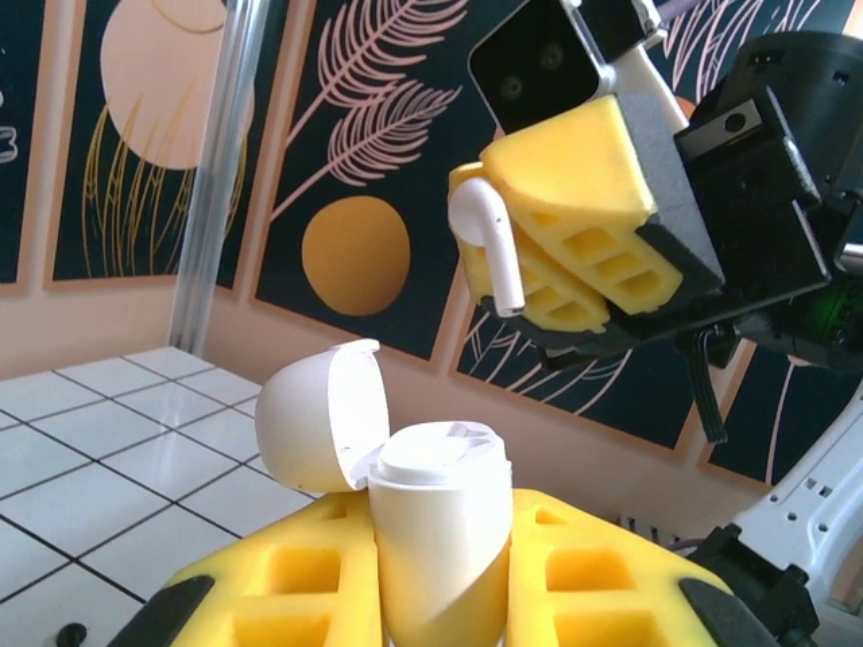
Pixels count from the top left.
1. If objects are stored in an array ordered by image column, with index 0 at the left, which gets index 0: the white earbud at pixel (488, 250) or the hinged lid?
[A] the hinged lid
[B] the white earbud
A
2. If the camera were centred on the white earbud at pixel (488, 250) and should pan to centre the hinged lid, which pan direction would be an error, left or right?
[A] right
[B] left
A
3. In a depth map from this camera where larger values mean farther, would the white earbud at pixel (488, 250) have a smaller value than the hinged lid?
[A] no
[B] yes
A
4. If a fog effect that thickens with distance were added to this image, which of the white earbud at pixel (488, 250) or the hinged lid would stay more clearly visible?
[A] the hinged lid
[B] the white earbud
A
5. If you slide a sheet of paper up over the printed photo from its bottom edge, which of the hinged lid or the white earbud at pixel (488, 250) gets hidden first?
[A] the white earbud
[B] the hinged lid
B
